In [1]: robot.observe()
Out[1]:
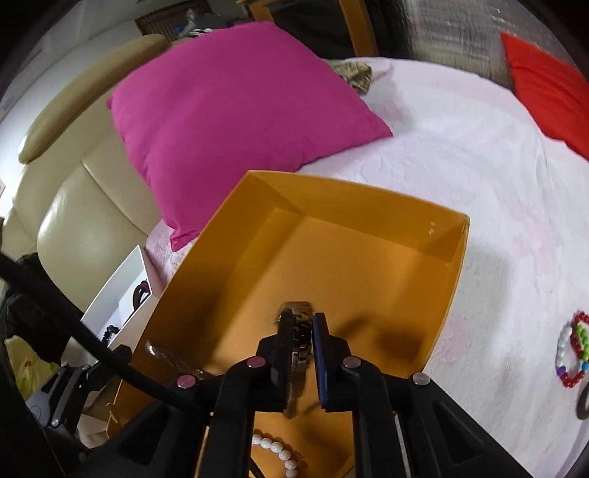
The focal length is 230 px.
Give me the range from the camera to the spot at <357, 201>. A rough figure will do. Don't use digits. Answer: seventeen centimetres
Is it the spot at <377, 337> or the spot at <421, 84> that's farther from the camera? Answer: the spot at <421, 84>
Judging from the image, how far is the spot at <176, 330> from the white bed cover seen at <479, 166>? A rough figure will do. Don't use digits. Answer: forty-one centimetres
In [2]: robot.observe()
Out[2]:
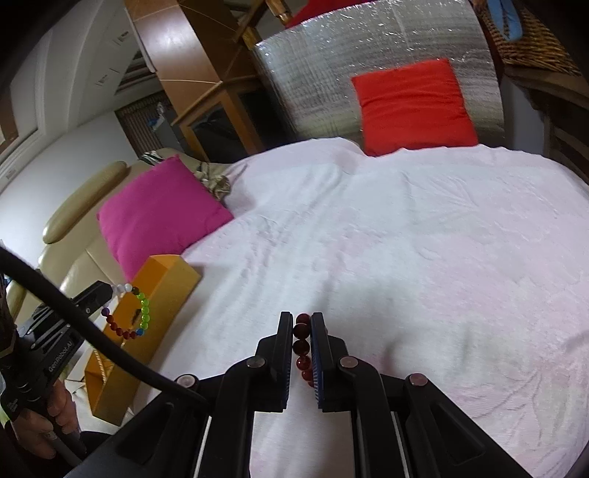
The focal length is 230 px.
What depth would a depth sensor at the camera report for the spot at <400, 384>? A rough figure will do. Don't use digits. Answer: seven centimetres
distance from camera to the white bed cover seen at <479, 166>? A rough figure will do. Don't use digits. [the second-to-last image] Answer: twenty-one centimetres
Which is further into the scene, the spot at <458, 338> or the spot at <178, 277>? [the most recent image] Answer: the spot at <178, 277>
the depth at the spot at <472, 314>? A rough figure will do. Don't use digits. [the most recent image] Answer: sixteen centimetres
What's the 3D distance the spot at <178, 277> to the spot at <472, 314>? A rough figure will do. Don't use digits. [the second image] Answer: forty-four centimetres
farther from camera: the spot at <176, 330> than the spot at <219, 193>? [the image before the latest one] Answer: no
